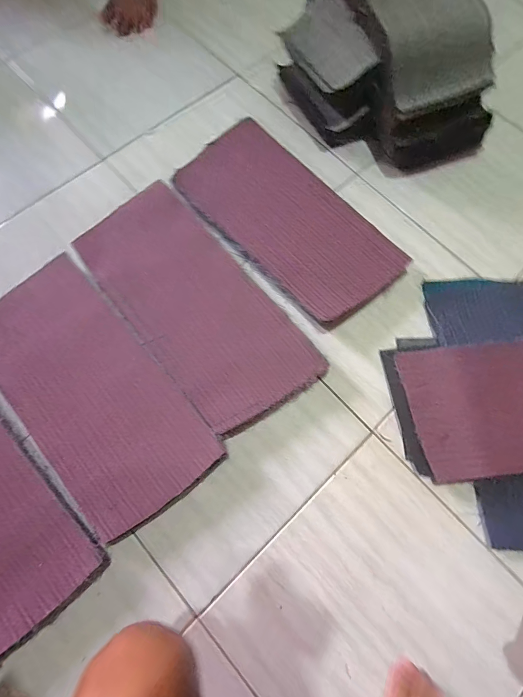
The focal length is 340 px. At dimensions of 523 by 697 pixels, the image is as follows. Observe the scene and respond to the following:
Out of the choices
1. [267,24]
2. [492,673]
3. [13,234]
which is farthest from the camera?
[267,24]

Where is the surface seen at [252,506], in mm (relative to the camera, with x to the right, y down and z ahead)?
(-16, 265, 569)

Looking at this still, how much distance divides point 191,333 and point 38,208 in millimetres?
472

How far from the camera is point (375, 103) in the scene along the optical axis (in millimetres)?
712

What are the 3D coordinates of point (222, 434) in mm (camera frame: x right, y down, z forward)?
(-66, 144, 567)

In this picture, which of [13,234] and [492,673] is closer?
[492,673]

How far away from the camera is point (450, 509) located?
574mm

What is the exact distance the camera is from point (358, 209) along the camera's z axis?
2.442ft

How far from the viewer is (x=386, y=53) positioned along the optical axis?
2.098 feet

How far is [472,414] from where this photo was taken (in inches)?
23.78

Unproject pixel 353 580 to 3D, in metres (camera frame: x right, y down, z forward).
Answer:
(0.148, 0.373, 0.546)

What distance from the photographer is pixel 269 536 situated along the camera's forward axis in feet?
1.812

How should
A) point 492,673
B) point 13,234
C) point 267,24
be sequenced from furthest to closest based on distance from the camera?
point 267,24 > point 13,234 > point 492,673

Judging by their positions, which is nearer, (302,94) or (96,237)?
(96,237)

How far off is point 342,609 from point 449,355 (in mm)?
466

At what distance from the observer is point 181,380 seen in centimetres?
59.4

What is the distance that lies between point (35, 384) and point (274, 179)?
2.002ft

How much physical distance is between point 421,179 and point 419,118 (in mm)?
137

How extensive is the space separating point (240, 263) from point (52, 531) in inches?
22.50

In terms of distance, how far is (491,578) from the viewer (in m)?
0.549

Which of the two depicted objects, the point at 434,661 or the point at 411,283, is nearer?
the point at 434,661

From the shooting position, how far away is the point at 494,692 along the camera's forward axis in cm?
50.5

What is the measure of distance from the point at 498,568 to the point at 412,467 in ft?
0.653
